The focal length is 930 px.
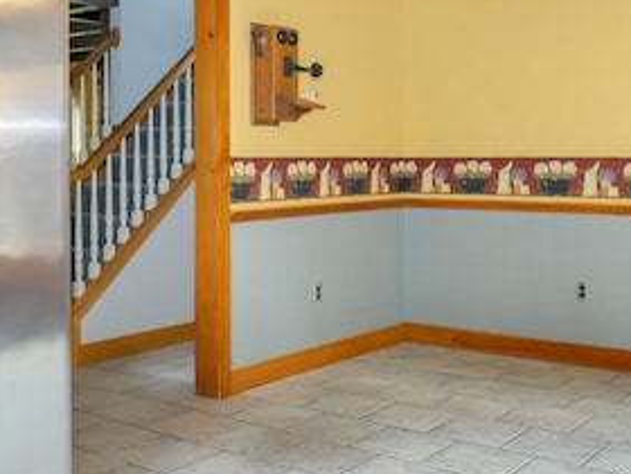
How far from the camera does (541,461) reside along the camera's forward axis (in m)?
3.81

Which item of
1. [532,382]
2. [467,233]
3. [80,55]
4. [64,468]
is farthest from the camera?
[80,55]

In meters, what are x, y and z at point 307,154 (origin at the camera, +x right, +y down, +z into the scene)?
(-0.05, -0.49, 5.58)

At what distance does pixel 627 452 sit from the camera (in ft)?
12.9

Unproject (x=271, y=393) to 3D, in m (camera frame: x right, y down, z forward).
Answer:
(-0.24, 0.85, 5.01)

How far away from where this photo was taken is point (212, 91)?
4924 mm

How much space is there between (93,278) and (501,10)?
10.1 ft

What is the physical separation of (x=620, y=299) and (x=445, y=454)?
2.15 metres

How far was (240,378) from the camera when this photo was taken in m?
5.06

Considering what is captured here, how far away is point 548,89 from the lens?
19.0 feet

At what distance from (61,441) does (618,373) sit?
12.3 ft

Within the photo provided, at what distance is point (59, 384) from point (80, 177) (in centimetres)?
355

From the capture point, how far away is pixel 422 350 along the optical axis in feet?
20.2

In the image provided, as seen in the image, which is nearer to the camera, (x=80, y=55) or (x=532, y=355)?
(x=532, y=355)

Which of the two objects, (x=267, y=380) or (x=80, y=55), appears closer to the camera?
(x=267, y=380)

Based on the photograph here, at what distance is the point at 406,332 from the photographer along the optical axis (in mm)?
6492

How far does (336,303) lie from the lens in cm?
587

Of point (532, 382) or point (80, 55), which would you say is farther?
point (80, 55)

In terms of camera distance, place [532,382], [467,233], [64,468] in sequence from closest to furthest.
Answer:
1. [64,468]
2. [532,382]
3. [467,233]

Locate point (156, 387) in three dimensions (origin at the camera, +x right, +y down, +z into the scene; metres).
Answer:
(-0.89, 0.84, 5.16)

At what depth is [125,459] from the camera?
152 inches

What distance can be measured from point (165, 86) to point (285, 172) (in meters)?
1.52

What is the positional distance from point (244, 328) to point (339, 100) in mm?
1622
